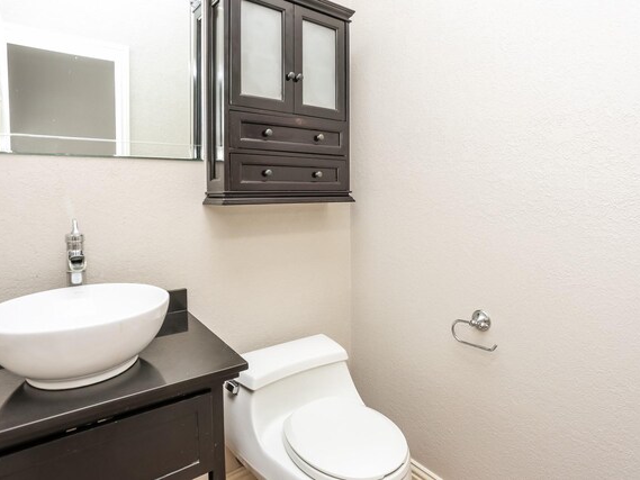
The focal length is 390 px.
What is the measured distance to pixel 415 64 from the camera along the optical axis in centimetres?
146

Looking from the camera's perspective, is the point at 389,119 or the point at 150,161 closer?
the point at 150,161

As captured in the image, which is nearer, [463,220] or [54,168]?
[54,168]

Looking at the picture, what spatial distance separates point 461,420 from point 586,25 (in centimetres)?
129

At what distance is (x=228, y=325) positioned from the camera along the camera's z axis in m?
1.51

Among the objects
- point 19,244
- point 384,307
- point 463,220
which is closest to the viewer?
point 19,244

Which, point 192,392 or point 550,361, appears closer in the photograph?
point 192,392

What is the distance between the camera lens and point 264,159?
4.55 feet

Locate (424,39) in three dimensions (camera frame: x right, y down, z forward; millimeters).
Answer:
(383, -734, 1425)

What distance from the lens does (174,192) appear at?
1.35m

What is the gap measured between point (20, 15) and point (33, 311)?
2.78 feet

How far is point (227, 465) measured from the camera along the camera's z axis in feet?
5.08

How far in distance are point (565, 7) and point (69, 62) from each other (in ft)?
4.71

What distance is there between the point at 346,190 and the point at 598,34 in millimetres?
916

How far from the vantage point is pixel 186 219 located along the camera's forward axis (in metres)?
1.38

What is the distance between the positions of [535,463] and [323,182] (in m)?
1.17

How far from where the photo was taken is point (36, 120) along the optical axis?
3.68 ft

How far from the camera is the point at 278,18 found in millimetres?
1378

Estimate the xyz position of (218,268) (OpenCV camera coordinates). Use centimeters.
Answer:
(-38, 11, 146)

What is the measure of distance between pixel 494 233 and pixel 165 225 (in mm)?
1098

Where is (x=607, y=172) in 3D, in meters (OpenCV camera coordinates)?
(0.75, -0.17, 1.01)

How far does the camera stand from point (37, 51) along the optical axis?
113cm

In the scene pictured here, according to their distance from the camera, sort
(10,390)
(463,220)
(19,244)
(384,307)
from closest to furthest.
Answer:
(10,390)
(19,244)
(463,220)
(384,307)
